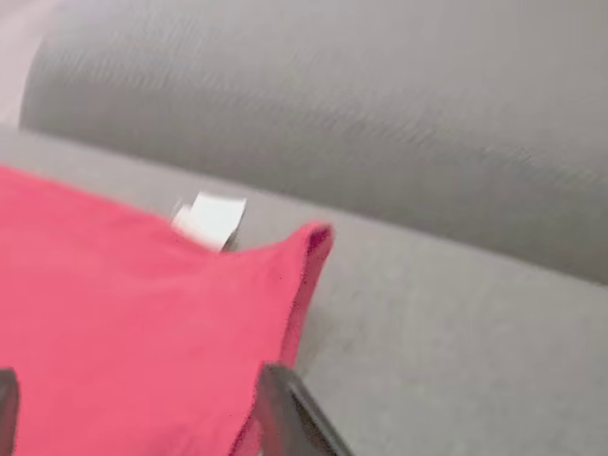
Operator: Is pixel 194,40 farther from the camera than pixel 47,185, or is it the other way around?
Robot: Pixel 194,40.
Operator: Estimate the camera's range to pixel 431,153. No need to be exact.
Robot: 46 centimetres.
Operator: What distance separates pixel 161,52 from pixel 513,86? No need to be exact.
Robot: 25 centimetres.
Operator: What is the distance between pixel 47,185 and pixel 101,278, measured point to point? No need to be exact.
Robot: 7 centimetres.
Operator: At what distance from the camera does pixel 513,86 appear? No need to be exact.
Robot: 49 centimetres.
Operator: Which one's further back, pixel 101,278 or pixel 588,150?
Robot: Pixel 588,150.
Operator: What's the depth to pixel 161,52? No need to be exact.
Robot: 48 centimetres.
